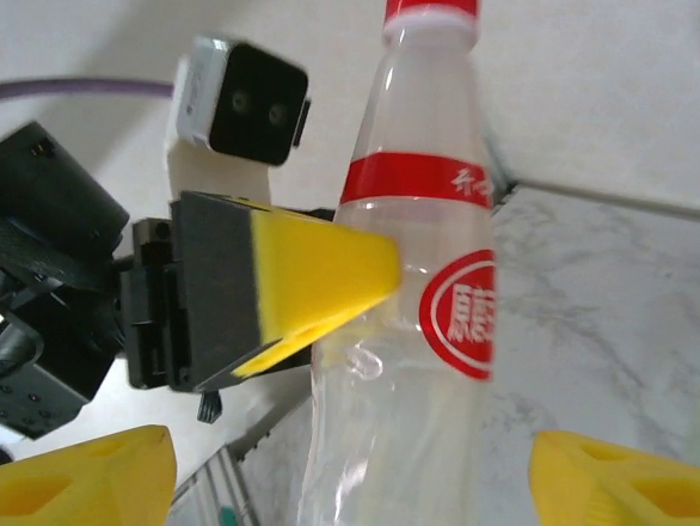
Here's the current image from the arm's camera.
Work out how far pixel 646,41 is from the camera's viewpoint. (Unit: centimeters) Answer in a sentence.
The z-distance from the camera to pixel 646,41 is 51 centimeters.
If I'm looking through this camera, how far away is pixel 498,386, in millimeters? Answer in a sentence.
Measured from the camera, pixel 498,386 is 605 millimeters away.
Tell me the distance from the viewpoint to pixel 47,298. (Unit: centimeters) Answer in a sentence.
The distance between the lens and pixel 47,298 is 24 centimeters.
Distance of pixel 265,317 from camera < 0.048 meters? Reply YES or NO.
NO
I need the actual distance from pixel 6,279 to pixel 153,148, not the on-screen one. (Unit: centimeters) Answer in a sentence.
Measured in 3D, the distance from pixel 6,279 to pixel 153,148 is 46 centimeters.
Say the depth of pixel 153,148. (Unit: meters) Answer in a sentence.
In this image, the depth of pixel 153,148 is roughly 0.63 meters.
